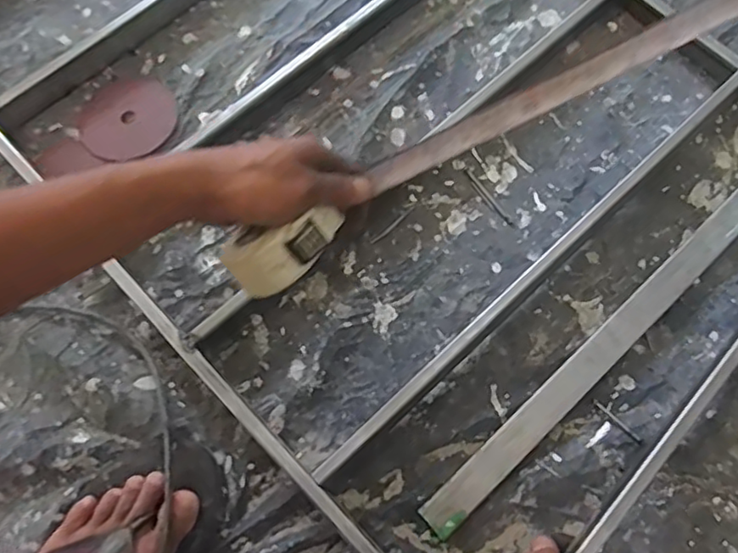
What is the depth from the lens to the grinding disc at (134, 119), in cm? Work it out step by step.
Edge pixels: (77, 120), (177, 120)
Real size across the line of sight: about 10.9 cm
Size in pixels = 177 - 77 = 100 px
Focal length: about 620 px
Distance = focal length * real size / size in pixels = 620 * 10.9 / 100 = 67.6 cm
